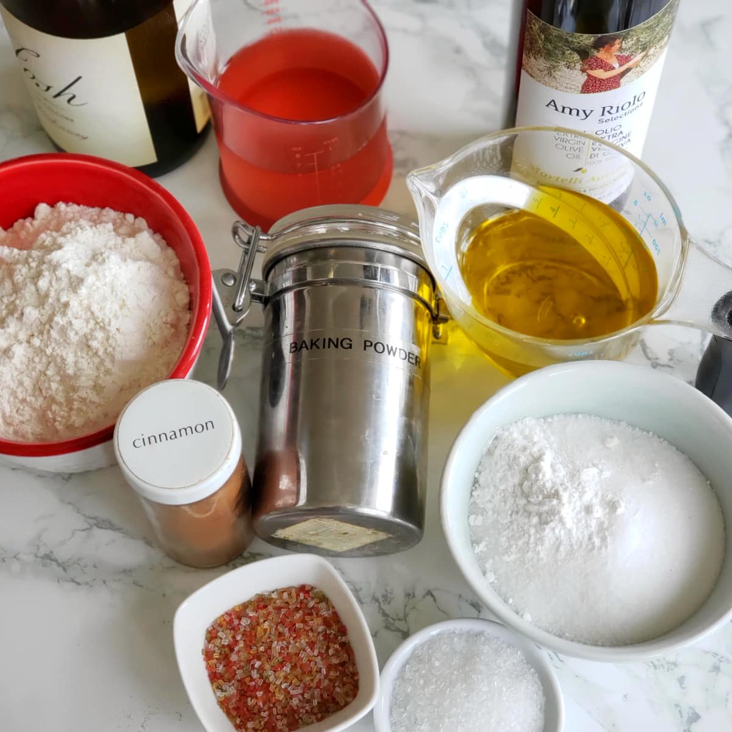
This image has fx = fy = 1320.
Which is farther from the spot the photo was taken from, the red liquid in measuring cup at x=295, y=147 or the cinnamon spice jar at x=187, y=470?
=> The red liquid in measuring cup is the farther one.
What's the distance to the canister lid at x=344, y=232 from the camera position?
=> Around 53.4 cm.
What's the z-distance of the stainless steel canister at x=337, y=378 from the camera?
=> The depth is 51.8 cm.
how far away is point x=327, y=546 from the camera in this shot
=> Maybe 54.0 cm.
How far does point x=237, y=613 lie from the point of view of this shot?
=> The camera is 53.1 cm from point x=237, y=613.
